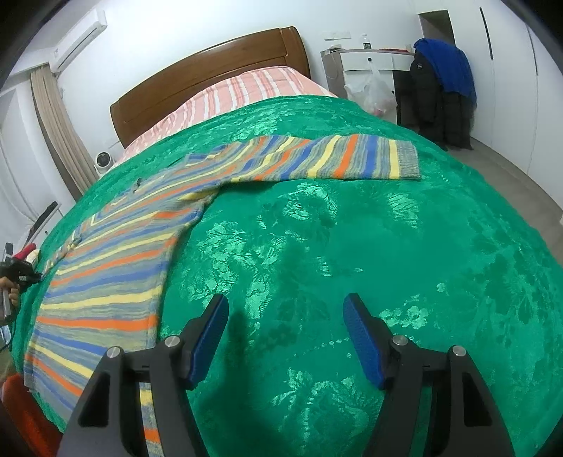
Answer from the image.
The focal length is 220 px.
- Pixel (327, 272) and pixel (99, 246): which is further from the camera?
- Pixel (99, 246)
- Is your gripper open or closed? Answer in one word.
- Open
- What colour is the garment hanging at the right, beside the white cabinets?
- Blue and black
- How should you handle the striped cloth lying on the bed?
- Pinch it gently by an edge and lift slowly so it doesn't snag or bunch up.
